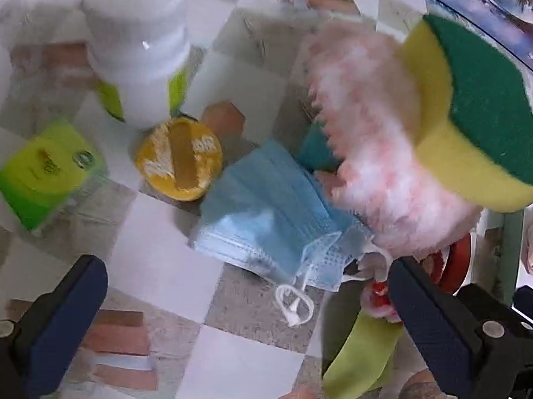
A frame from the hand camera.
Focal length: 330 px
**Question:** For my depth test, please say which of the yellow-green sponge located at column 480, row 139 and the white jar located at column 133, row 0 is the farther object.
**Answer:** The white jar.

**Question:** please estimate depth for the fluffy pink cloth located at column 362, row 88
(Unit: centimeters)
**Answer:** 14.0 cm.

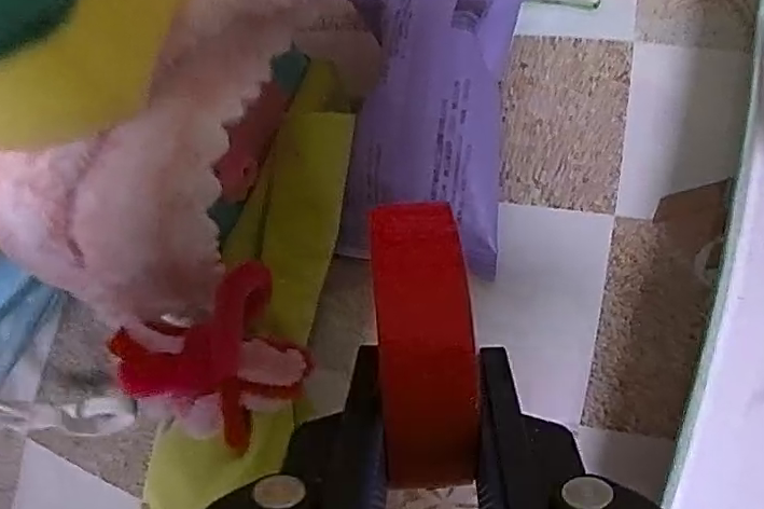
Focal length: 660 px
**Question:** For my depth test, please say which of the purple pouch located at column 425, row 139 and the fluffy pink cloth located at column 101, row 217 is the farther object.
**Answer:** The purple pouch.

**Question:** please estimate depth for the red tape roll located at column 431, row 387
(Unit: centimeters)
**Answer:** 10.0 cm.

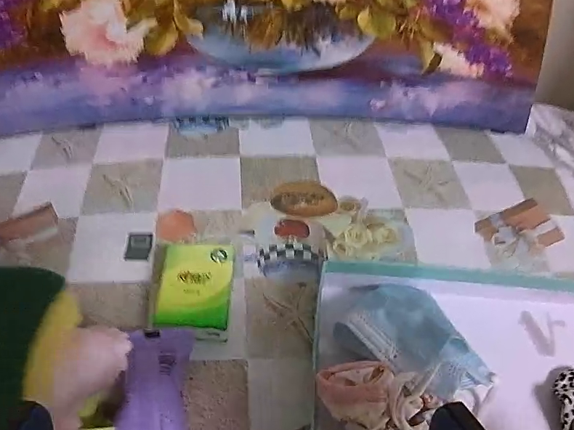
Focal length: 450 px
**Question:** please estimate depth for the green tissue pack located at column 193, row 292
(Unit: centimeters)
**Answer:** 28.5 cm.

